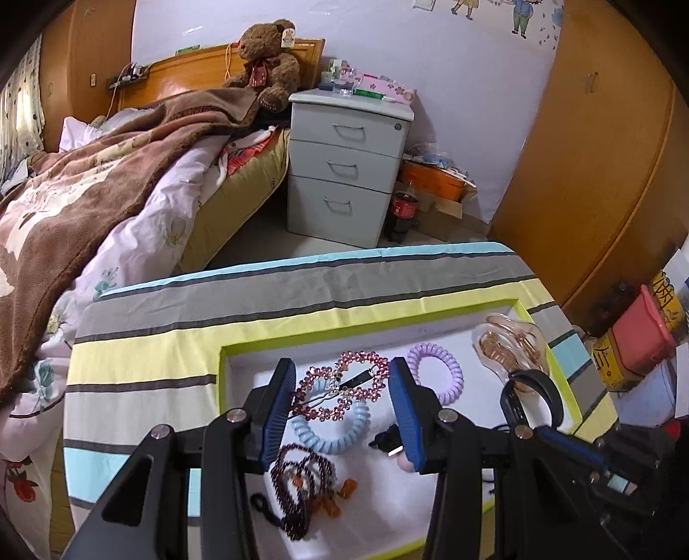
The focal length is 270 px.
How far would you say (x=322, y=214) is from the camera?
991 millimetres

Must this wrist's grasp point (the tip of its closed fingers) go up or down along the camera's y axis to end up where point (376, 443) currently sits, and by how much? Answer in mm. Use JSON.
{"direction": "down", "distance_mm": 60}

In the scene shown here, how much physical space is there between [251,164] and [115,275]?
21.53 inches

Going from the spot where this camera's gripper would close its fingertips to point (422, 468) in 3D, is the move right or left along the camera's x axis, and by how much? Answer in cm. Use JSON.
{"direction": "right", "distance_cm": 2.3}

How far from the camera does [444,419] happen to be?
7.2 cm

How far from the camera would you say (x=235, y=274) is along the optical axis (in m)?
0.239

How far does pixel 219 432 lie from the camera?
6.4 cm

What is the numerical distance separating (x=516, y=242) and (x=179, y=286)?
1222 mm

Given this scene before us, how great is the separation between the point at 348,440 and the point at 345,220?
0.928 meters

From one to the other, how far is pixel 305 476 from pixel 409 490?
70mm

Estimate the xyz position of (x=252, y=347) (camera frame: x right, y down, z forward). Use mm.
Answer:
(-58, 34, 166)

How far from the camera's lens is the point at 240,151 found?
68.1 centimetres

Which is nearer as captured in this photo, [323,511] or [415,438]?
[415,438]

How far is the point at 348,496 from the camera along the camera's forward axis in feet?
0.427

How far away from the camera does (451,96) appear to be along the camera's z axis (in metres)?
0.880

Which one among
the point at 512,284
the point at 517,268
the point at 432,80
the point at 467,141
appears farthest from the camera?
the point at 467,141

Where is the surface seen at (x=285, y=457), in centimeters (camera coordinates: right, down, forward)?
(-3.5, 10.3, 14.4)

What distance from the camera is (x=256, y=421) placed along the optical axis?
0.073 m

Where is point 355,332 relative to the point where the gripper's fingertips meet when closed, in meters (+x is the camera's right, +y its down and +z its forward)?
(0.010, -0.009, 0.056)

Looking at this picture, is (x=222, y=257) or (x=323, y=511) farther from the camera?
(x=222, y=257)

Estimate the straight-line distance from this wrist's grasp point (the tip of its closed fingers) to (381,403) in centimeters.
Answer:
7.0

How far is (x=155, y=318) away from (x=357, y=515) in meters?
0.222

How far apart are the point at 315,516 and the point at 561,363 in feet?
0.975

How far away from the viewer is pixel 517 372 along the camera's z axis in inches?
6.76

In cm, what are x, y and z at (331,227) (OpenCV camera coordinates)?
(-3.6, -27.3, 102.8)

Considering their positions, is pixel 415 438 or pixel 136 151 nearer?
pixel 415 438

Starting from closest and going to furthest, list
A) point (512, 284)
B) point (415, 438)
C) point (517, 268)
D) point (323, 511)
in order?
1. point (415, 438)
2. point (323, 511)
3. point (512, 284)
4. point (517, 268)
